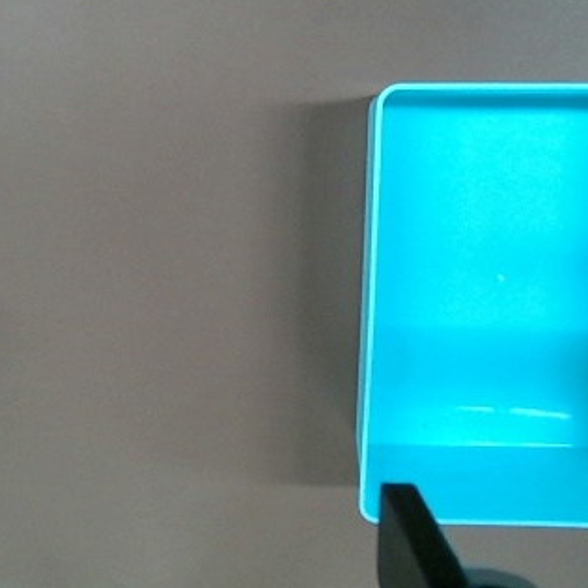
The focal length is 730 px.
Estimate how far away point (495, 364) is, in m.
0.571
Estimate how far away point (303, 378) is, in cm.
58.0
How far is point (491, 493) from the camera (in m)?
0.526
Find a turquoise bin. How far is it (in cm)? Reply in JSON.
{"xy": [546, 277], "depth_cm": 55.4}
